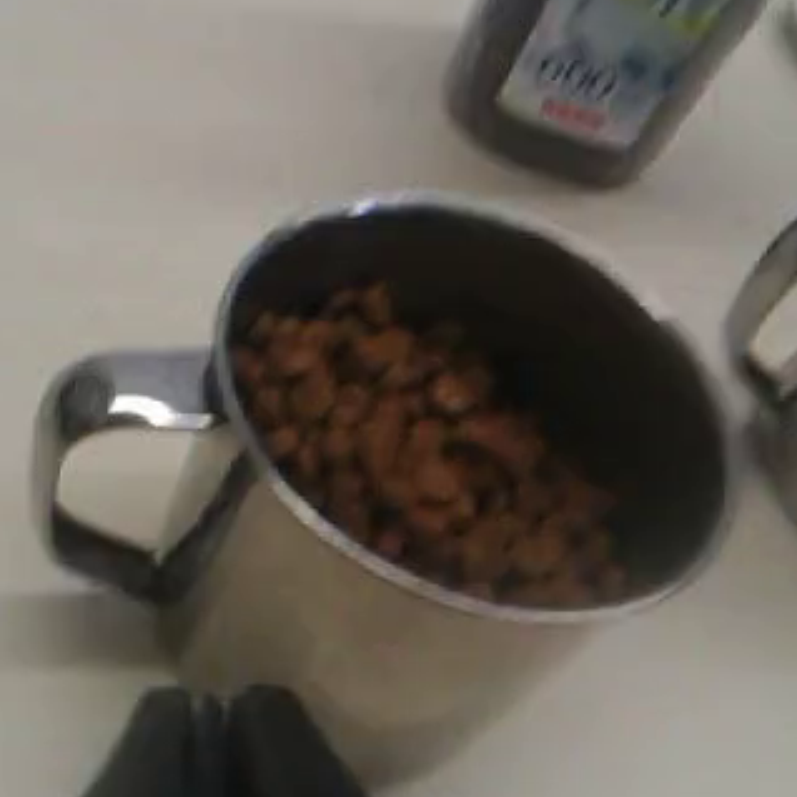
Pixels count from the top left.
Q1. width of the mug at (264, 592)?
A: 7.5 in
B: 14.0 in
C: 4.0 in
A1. C

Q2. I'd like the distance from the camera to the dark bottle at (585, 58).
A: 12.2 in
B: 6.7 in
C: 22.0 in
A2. A

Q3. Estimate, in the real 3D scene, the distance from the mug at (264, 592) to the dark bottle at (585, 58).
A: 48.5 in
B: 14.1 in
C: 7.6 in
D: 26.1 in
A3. C

